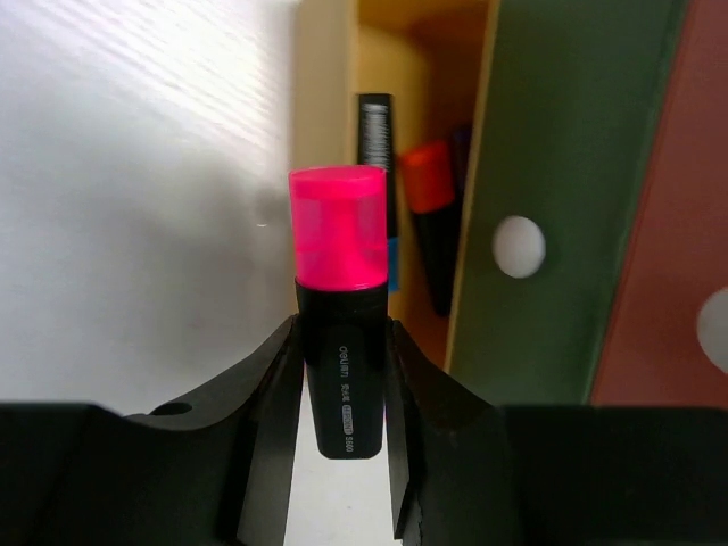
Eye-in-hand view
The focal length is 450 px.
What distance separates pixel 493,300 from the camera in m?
0.183

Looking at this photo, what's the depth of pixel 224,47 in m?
0.199

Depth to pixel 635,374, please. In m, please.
0.128

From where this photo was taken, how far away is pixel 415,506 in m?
0.063

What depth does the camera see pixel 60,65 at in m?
0.178

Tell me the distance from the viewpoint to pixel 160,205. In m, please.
0.209

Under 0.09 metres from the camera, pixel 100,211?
no

